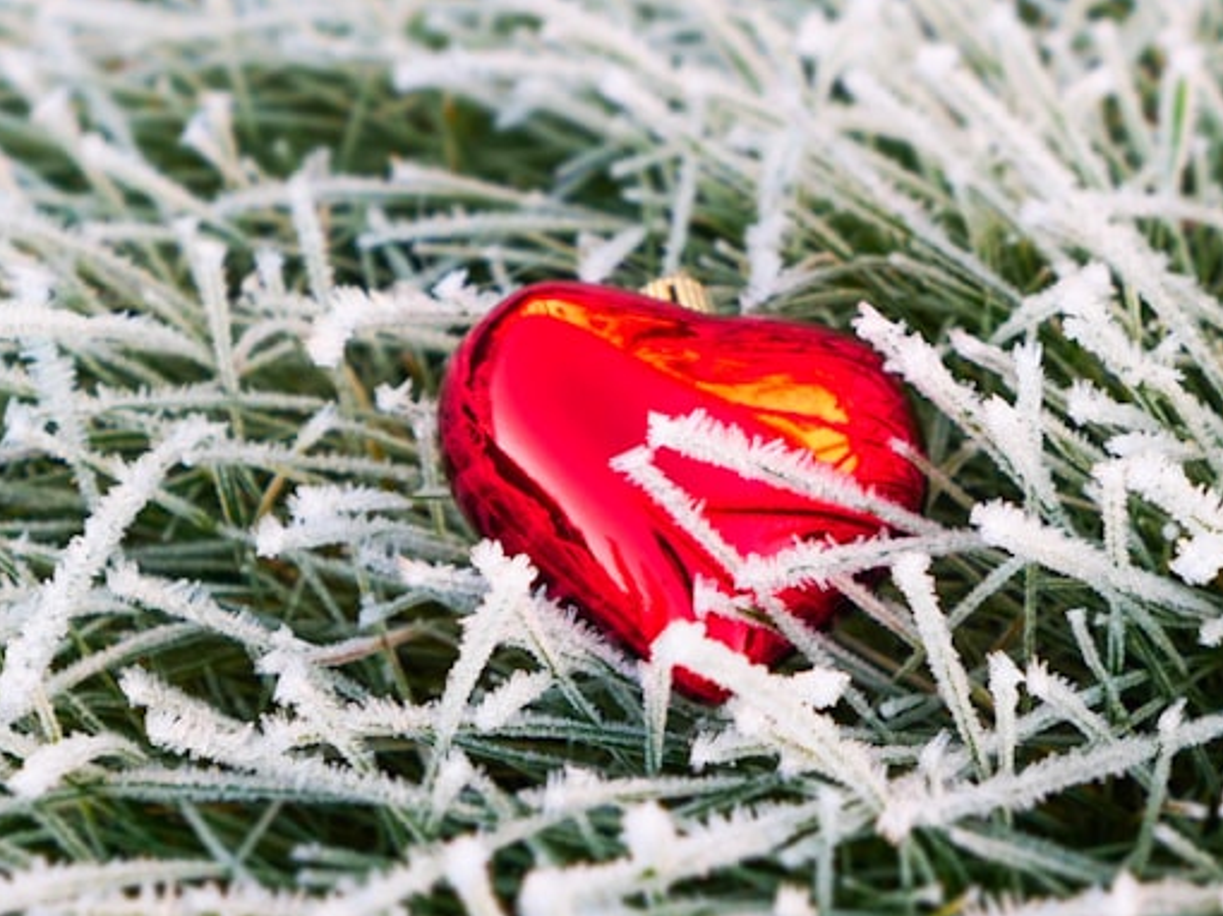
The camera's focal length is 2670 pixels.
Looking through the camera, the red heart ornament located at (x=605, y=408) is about 25.6 centimetres away.
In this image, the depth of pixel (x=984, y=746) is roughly 25.7 centimetres.
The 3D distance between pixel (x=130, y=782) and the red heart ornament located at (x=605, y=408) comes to 6.0 centimetres.
